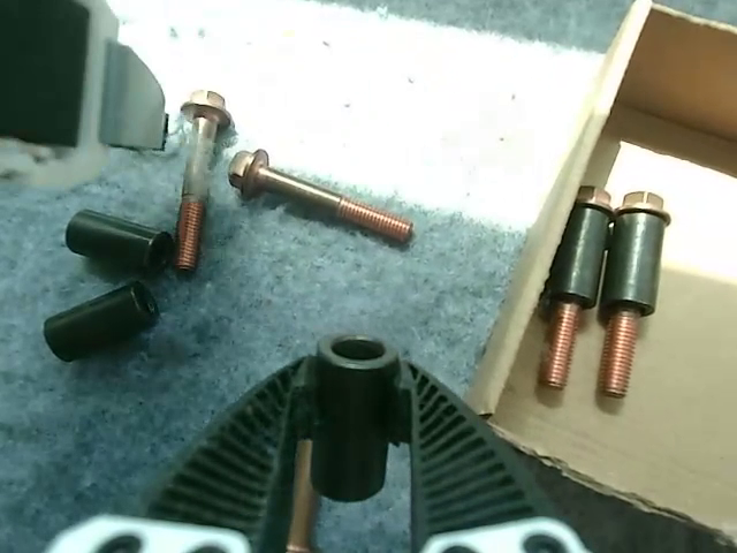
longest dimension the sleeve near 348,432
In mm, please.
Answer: approximately 37 millimetres
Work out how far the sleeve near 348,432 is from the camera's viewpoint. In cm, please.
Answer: approximately 11.3 centimetres
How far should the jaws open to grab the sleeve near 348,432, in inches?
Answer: approximately 0.7 inches
